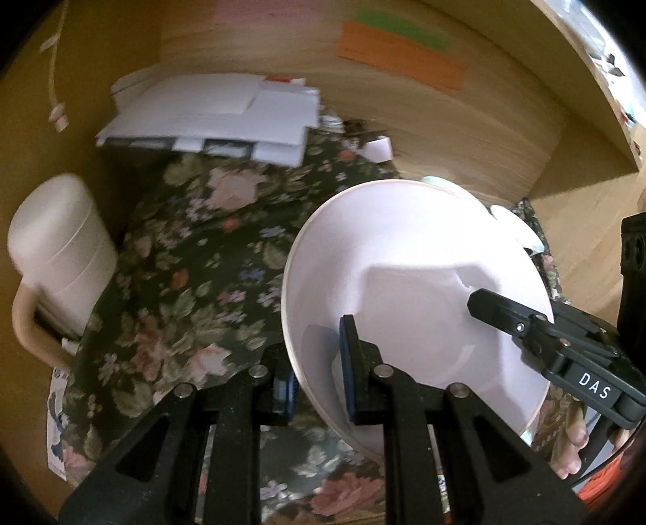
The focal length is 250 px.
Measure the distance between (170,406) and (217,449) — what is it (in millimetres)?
24

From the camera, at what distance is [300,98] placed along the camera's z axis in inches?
8.43

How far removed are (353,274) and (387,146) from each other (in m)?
0.240

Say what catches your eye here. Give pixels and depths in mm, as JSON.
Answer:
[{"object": "white plate", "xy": [408, 283], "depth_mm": 153}]

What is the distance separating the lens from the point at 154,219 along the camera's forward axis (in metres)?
0.223

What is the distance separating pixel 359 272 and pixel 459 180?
16.23 inches

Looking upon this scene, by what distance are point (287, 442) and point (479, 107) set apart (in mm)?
516

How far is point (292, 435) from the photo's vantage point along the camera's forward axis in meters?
0.148

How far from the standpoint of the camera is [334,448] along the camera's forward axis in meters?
0.146

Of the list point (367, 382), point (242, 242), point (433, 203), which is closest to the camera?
point (367, 382)

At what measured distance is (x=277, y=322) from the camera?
210mm

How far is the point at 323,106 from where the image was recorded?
28.1 cm

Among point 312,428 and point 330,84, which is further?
point 330,84

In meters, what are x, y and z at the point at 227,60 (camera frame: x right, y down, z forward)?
(-0.132, -0.275, 0.239)

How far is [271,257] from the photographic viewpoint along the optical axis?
0.257 metres

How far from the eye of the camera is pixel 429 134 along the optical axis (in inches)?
13.83

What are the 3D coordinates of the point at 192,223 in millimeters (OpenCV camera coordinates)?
(-146, -40, 247)

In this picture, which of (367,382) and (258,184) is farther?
(258,184)
